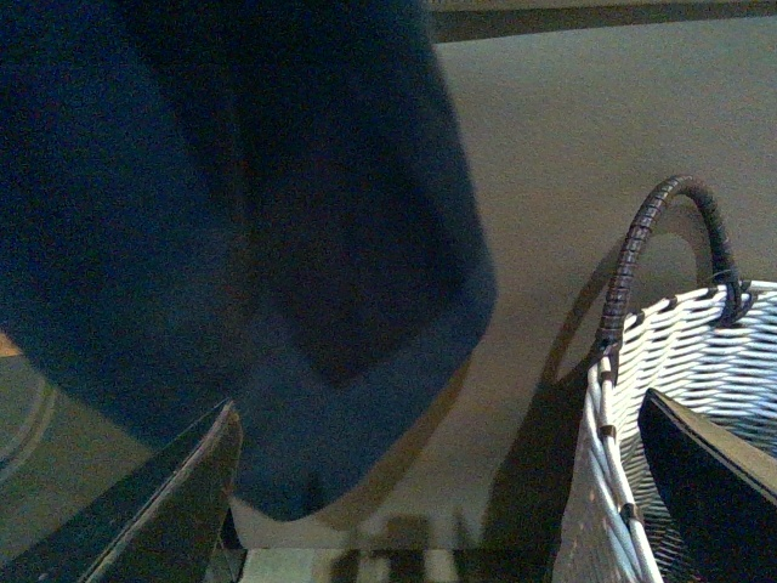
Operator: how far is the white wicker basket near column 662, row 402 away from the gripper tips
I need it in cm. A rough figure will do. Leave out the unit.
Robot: 5
